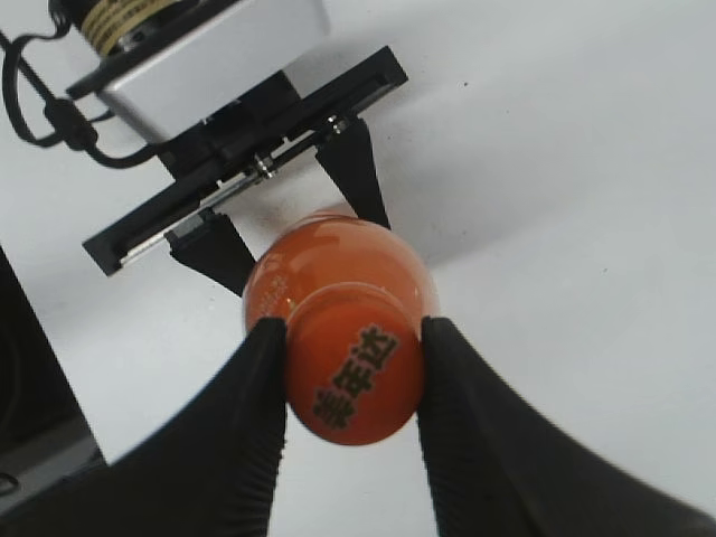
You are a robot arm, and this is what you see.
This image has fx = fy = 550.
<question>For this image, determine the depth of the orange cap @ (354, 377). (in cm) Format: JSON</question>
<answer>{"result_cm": 10.2}</answer>
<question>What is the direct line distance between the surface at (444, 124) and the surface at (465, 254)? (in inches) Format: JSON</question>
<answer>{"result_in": 3.3}</answer>
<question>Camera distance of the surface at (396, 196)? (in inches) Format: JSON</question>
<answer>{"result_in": 13.5}</answer>
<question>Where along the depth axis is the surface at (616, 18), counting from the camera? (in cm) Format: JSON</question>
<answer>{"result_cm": 34.5}</answer>
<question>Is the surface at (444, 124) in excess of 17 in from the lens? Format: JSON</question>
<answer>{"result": false}</answer>
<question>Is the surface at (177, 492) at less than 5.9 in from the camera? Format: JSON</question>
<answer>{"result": true}</answer>
